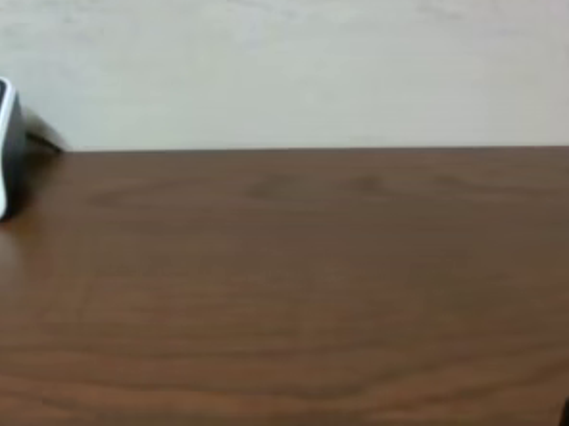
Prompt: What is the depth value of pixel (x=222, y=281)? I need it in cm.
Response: 42.1 cm

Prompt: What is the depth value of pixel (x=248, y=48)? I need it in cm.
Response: 57.7 cm

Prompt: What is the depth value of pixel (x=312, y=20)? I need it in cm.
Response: 56.9 cm

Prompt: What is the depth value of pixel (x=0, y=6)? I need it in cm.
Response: 54.6 cm

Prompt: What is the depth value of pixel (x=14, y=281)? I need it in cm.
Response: 41.3 cm

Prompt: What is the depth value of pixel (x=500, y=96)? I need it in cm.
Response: 61.3 cm

